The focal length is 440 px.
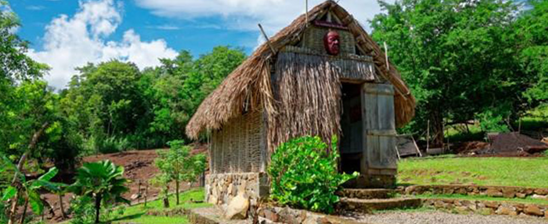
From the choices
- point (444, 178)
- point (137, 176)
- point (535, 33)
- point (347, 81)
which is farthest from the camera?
point (137, 176)

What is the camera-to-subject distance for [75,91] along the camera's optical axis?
39649 mm

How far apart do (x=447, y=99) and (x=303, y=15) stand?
18.5 meters

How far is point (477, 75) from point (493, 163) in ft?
38.9

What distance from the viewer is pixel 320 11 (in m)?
9.65

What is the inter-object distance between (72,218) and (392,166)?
1240 centimetres

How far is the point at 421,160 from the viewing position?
17.4 metres

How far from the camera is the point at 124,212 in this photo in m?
14.6

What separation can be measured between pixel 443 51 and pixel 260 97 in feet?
61.3

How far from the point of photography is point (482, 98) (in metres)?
24.9

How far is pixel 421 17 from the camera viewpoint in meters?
24.5

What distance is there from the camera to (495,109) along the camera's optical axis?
22.9 meters

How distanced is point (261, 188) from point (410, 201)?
9.15 ft

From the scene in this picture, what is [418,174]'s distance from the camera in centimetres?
1393

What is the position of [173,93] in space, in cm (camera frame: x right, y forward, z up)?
(-864, 3756, 163)

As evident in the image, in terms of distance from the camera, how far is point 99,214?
1405 centimetres

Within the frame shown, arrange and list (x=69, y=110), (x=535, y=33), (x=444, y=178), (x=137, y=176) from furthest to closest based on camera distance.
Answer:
(x=69, y=110) → (x=137, y=176) → (x=535, y=33) → (x=444, y=178)

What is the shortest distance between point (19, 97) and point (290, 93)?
970 cm

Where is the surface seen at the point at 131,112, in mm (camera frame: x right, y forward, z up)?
(-13210, 40430, -72)

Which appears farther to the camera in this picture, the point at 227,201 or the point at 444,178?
the point at 444,178

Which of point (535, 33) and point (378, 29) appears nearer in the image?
point (535, 33)

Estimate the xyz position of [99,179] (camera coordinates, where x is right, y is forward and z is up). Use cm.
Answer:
(-591, 1468, -227)

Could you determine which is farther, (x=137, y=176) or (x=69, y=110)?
(x=69, y=110)
